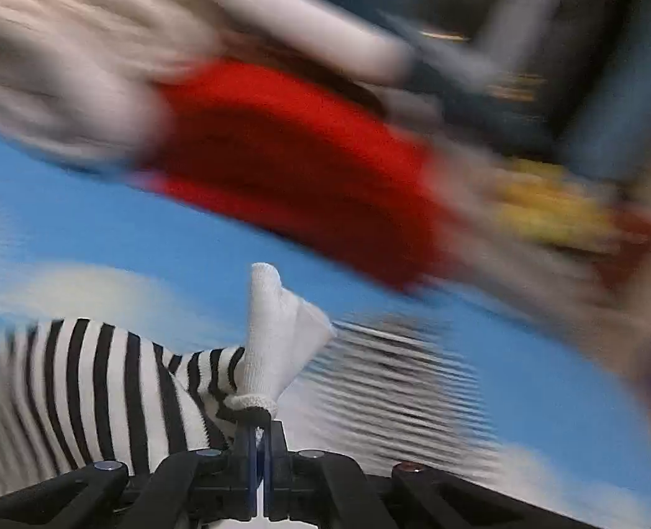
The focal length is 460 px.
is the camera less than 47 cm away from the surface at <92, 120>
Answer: no
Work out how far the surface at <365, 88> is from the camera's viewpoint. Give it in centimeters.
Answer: 77.8 cm or so.
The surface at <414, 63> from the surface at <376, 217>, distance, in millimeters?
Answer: roughly 354 mm
